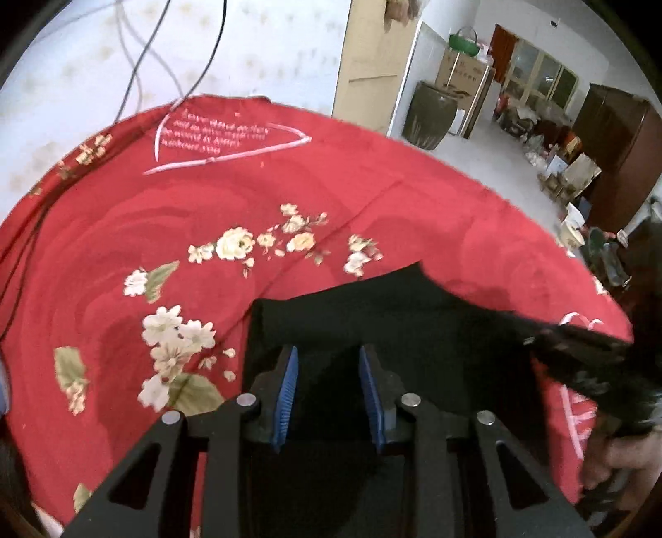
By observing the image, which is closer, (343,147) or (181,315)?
(181,315)

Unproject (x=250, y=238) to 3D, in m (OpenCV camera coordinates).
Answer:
(-0.057, -0.033, 0.181)

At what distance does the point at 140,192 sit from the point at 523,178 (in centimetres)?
289.8

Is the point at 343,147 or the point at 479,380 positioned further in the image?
the point at 343,147

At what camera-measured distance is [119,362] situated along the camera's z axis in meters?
0.117

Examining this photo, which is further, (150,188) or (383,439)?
(150,188)

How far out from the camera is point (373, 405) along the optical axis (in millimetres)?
79

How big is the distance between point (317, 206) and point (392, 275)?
0.093 m

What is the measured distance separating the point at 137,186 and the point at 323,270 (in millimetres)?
211

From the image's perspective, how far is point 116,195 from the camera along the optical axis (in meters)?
0.182

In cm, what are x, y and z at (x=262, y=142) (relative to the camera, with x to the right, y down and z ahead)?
(-7.5, -16.5, 25.8)

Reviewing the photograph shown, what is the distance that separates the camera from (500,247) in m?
0.220

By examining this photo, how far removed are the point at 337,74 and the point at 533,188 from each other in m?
2.359

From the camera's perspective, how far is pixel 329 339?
13.0cm

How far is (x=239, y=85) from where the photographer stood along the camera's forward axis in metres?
0.350

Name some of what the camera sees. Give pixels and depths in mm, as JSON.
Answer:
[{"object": "black pants", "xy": [372, 314], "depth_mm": 142}, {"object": "red bedspread", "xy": [165, 215], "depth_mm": 181}]

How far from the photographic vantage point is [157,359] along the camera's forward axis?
0.411ft

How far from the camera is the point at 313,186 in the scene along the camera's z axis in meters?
0.222
